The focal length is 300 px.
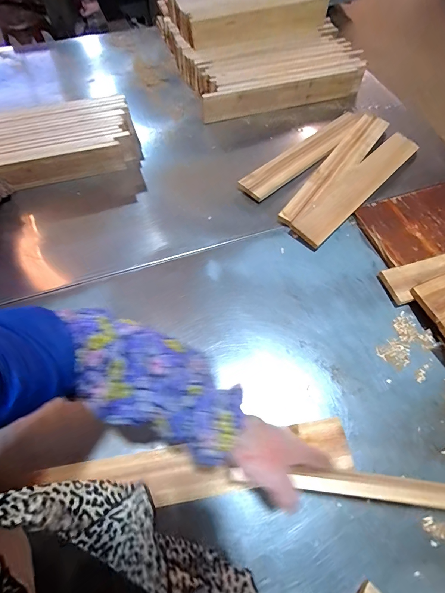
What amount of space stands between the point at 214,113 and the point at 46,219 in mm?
556

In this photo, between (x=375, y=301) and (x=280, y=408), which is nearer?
(x=280, y=408)

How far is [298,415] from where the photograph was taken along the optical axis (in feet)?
1.692

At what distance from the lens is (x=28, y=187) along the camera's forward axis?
0.765 m

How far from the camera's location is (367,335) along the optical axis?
1.915ft

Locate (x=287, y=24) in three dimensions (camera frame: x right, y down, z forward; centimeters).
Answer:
(20.0, -84.1, 91.6)

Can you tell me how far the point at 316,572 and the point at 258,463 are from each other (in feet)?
0.790

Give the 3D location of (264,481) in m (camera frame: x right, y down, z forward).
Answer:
(0.048, 0.213, 0.341)

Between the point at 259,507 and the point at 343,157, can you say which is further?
the point at 343,157

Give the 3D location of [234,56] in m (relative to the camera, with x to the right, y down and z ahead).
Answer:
(0.038, -0.760, 0.939)

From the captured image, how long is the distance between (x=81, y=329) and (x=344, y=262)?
21.86 inches

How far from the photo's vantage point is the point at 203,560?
10.15 inches

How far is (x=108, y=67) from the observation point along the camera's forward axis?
1.006 metres

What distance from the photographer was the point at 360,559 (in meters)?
0.436

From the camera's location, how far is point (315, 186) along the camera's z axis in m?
0.730

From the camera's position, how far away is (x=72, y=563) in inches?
17.90

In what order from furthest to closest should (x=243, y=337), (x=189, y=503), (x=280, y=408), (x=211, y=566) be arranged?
(x=243, y=337), (x=280, y=408), (x=189, y=503), (x=211, y=566)

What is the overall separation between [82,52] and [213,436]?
55.38 inches

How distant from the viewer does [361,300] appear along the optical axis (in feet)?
2.033

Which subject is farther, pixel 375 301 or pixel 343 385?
pixel 375 301

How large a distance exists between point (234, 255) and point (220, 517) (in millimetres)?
481

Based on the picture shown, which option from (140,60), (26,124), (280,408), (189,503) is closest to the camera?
(189,503)

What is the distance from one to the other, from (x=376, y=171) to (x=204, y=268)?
1.680 feet
